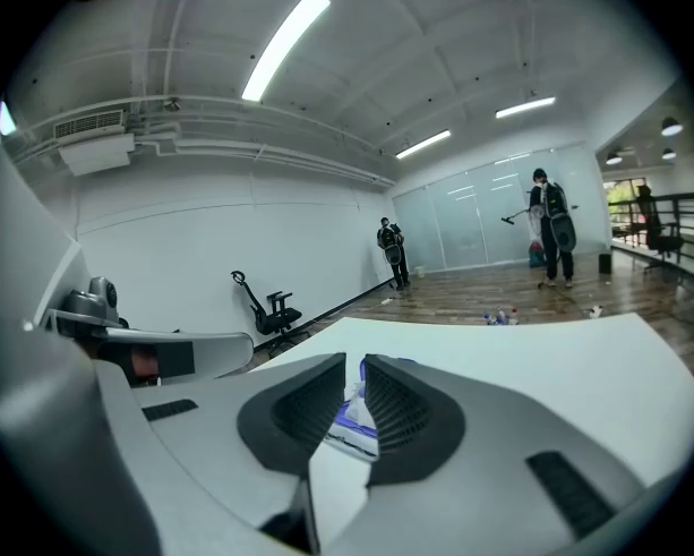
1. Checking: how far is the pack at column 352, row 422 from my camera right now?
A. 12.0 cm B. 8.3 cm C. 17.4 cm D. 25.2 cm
C. 17.4 cm
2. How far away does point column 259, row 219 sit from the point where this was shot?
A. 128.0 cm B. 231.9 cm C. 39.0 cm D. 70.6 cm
B. 231.9 cm
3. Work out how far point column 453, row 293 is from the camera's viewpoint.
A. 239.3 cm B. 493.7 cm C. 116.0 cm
A. 239.3 cm
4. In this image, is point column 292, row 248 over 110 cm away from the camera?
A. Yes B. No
A. Yes
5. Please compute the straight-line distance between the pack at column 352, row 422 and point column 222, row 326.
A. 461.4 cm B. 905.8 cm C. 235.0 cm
C. 235.0 cm
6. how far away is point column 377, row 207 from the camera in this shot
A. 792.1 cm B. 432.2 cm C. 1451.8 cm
B. 432.2 cm
